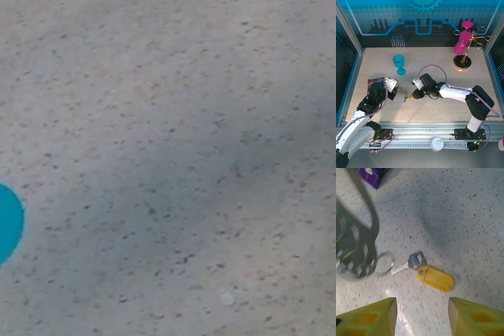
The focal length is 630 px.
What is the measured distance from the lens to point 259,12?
459 mm

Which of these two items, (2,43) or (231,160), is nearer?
(231,160)

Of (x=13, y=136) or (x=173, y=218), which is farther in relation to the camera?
(x=13, y=136)

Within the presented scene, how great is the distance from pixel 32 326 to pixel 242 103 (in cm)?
19.0

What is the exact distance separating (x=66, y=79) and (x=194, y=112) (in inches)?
4.00

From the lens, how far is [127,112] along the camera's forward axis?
411 mm

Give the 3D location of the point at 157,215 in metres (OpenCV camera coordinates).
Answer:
(-0.006, 0.027, 0.353)

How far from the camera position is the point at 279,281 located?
1.035 ft

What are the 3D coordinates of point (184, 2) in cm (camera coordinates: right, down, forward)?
(1.2, -12.4, 48.1)

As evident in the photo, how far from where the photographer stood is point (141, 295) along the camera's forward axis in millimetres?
321

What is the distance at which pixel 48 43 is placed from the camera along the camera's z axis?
0.47 meters

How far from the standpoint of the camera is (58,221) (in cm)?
36.1

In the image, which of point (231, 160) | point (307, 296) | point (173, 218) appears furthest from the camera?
point (231, 160)

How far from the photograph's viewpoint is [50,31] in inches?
19.01

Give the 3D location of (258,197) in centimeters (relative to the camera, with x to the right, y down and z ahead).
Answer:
(5.0, 1.7, 35.2)

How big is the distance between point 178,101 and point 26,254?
14.2cm

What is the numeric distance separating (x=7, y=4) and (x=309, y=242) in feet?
1.08

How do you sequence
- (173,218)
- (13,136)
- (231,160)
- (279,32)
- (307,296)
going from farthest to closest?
(279,32) → (13,136) → (231,160) → (173,218) → (307,296)

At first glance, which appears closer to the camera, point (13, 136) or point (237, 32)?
point (13, 136)

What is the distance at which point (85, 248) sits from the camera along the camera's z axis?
34.5 cm

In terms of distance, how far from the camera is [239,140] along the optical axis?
1.252 ft

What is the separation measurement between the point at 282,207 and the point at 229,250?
4.0 cm
